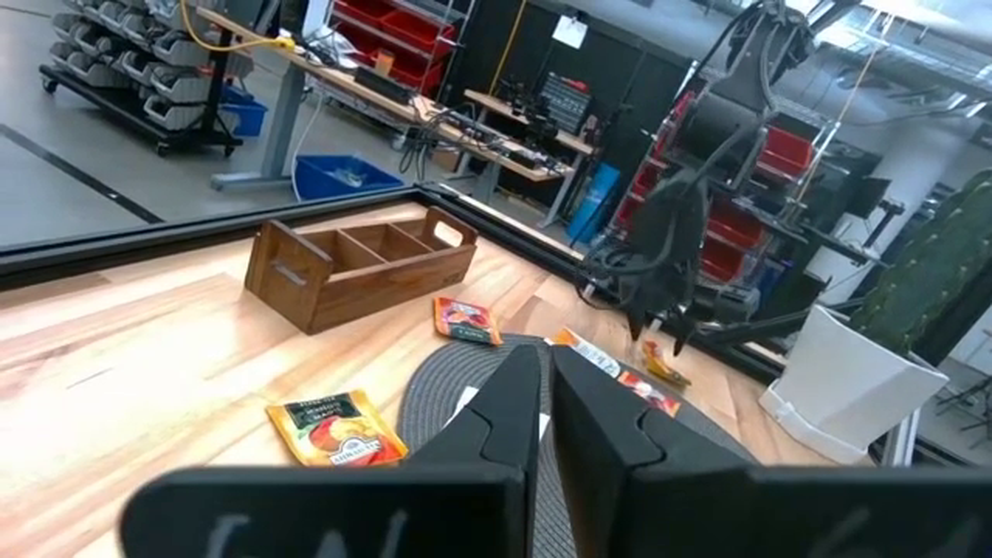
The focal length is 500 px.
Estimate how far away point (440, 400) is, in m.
0.382
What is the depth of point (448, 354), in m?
0.445
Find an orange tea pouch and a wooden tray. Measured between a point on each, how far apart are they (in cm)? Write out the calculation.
Orange tea pouch: pixel (462, 320), depth ≈ 50.0 cm
Wooden tray: pixel (332, 276), depth ≈ 38.3 cm
Offset across the image ≈ 10.0 cm
Depth offset = 50.0 - 38.3 = 11.7 cm
Straight-line distance = √(offset across the image² + depth offset²) = √(10.0² + 11.7²) = 15.4 cm
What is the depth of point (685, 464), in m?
0.058
